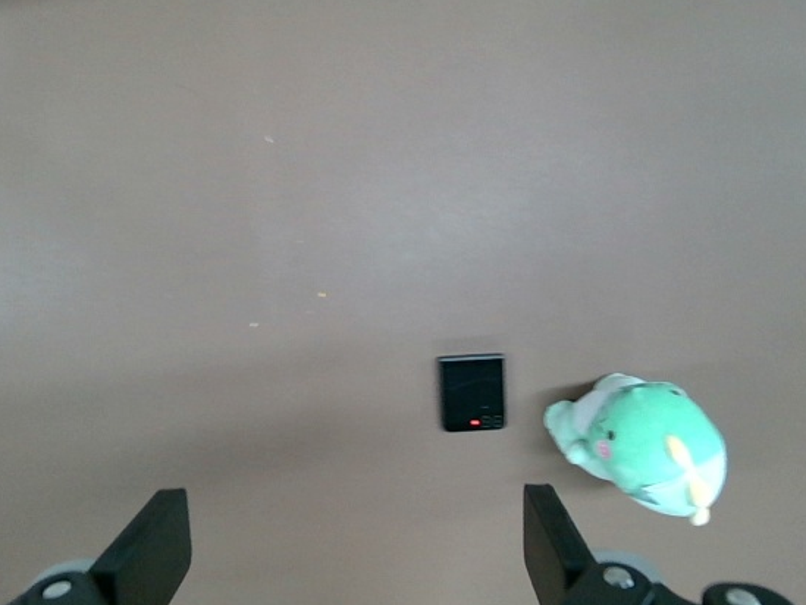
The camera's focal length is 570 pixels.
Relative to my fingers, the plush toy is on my right.
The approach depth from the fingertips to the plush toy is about 11.5 inches.
